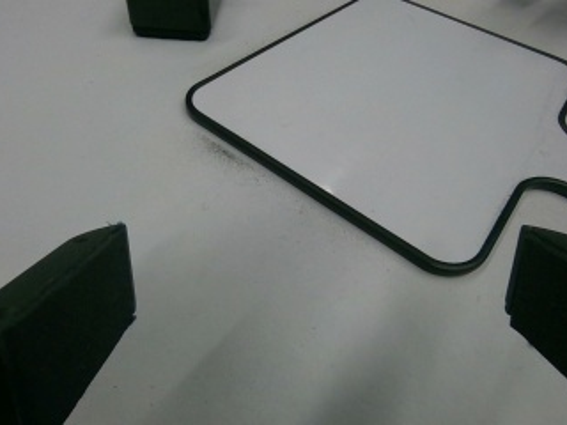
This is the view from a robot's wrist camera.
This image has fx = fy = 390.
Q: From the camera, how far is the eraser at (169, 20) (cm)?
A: The eraser at (169, 20) sits about 23.1 cm away.
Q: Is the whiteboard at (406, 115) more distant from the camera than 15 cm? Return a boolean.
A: true
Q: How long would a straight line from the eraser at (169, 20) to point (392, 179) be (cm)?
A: Close to 16.6 cm.
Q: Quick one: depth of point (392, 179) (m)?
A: That's 0.173 m.
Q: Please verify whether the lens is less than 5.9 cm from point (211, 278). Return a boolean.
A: false
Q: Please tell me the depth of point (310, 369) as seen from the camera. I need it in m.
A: 0.122 m.
